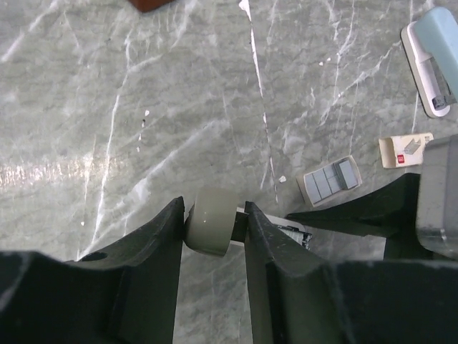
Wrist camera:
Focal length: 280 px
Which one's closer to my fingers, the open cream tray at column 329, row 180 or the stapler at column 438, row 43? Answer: The open cream tray
